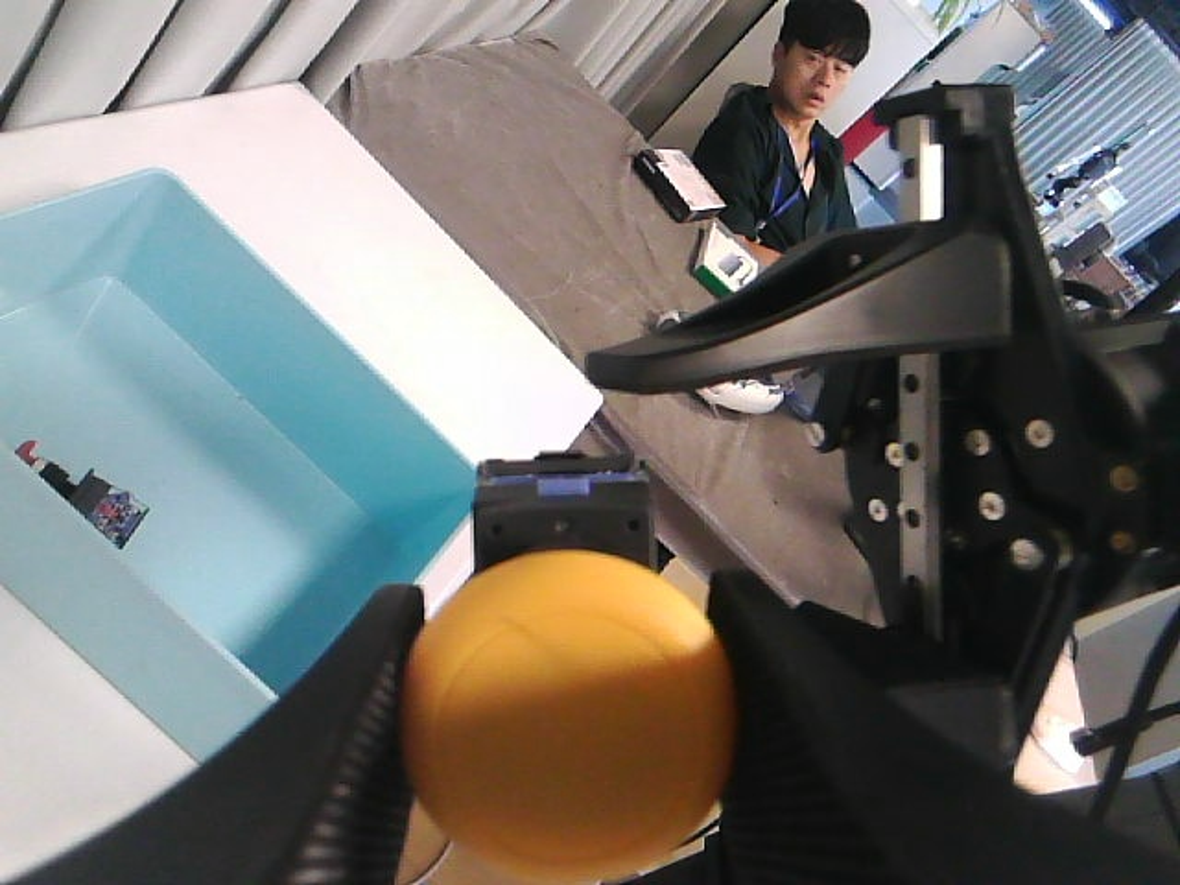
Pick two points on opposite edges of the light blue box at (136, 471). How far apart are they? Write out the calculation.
Physical span ≈ 25.2 cm
Endpoints: (17, 596), (299, 303)
Apparent span = √((299 − 17)² + (596 − 303)²) = 407 px
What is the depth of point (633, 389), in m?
0.176
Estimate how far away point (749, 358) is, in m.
0.175
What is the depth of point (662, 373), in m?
0.173
